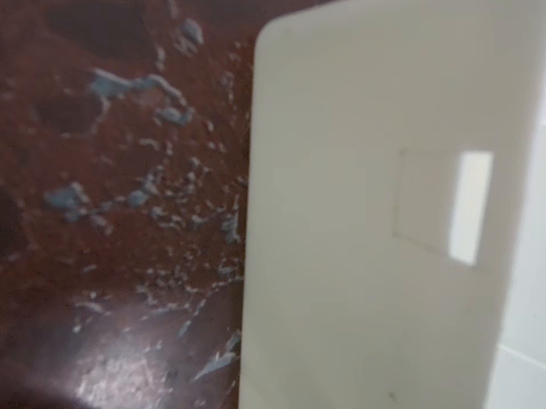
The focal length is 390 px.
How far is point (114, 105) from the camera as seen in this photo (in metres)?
0.079

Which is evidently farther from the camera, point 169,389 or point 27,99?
point 169,389

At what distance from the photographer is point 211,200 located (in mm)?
95

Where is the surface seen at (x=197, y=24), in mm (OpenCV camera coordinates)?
(-16, -35, 85)

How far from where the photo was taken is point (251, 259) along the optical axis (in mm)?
101

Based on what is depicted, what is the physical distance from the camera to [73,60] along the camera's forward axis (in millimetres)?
73

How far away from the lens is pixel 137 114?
81 mm

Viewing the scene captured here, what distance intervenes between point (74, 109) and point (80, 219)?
0.065ft

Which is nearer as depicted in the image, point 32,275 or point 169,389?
point 32,275

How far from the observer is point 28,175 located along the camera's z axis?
0.072m

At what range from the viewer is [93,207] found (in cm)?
7.9

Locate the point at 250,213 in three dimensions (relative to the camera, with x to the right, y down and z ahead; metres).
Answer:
(-0.005, 0.003, 0.099)

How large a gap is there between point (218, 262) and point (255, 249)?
1.0 centimetres

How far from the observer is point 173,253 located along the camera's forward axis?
0.300 feet

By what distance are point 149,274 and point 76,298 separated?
1.5cm

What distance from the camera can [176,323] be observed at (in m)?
0.096

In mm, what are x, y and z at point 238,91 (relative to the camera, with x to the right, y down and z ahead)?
(-8, -24, 94)

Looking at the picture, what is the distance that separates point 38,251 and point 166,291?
28 mm

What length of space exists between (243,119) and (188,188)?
0.021m

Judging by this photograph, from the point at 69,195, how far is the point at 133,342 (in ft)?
0.115
